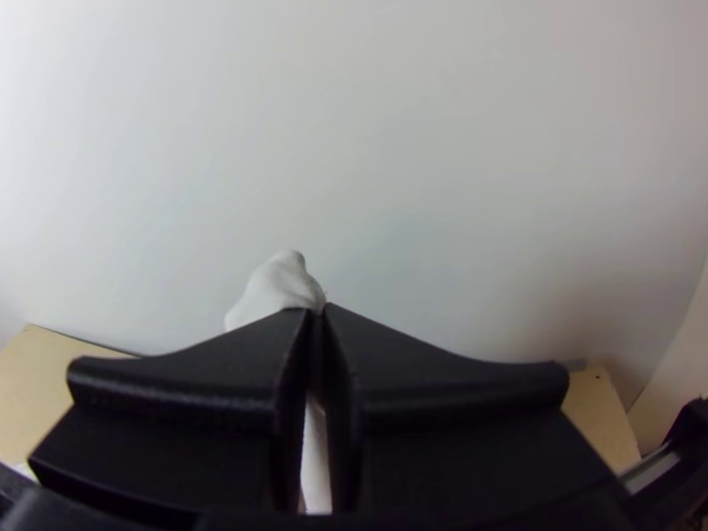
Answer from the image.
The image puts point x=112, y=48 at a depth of 30.1cm.
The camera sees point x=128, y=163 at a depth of 38.2cm.
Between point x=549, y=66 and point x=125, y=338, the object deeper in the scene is point x=125, y=338.
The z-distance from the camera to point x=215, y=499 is 2.9cm.
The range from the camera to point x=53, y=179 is 40.1cm.
